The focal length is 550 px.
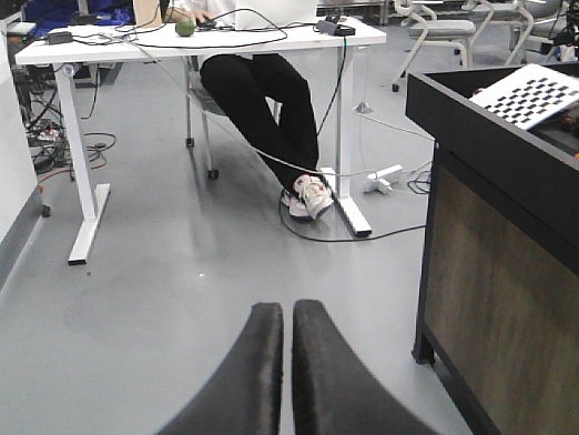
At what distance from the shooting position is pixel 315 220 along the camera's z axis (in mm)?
2240

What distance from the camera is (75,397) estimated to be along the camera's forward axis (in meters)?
1.39

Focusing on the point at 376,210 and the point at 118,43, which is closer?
the point at 118,43

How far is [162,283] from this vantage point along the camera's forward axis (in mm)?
1843

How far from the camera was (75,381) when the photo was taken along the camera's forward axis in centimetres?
144.0

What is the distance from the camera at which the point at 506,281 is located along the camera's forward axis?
3.318ft

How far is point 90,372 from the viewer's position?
4.817 ft

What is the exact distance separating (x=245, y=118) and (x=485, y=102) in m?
1.28

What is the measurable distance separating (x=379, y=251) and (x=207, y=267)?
0.62 meters

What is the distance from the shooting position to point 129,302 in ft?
5.74

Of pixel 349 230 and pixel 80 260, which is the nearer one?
pixel 80 260

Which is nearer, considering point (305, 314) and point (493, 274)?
point (305, 314)

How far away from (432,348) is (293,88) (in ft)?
4.21

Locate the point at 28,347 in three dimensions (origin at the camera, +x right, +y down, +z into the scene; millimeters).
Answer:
(-742, 371, 1571)

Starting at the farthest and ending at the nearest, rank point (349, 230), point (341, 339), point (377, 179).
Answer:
point (377, 179)
point (349, 230)
point (341, 339)

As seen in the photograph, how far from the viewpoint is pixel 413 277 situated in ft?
6.04

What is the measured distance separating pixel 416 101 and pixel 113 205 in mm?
1616

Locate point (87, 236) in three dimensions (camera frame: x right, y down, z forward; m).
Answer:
(-0.777, 0.075, 2.110)

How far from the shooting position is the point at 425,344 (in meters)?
1.45

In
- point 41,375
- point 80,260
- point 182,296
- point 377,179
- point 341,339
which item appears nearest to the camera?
point 341,339

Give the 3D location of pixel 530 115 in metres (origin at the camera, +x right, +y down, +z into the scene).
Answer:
(0.439, -0.185, 1.003)

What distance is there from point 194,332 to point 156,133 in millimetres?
1979

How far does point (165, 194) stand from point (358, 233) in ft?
3.10
